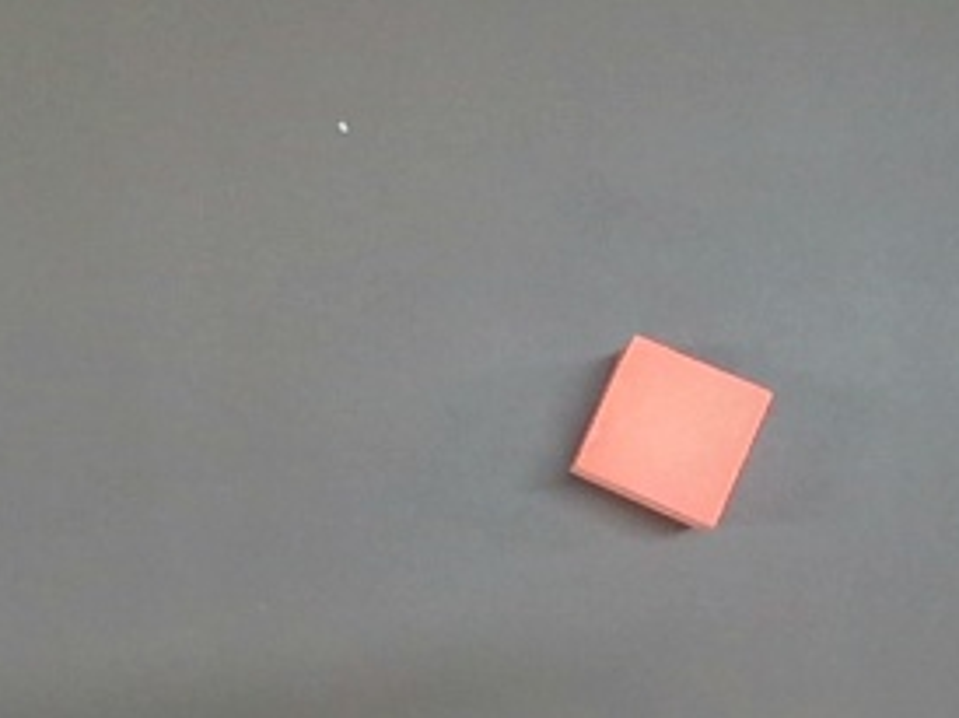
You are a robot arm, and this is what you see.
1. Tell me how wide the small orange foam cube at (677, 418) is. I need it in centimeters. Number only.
6.2
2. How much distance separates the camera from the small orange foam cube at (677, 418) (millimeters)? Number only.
548
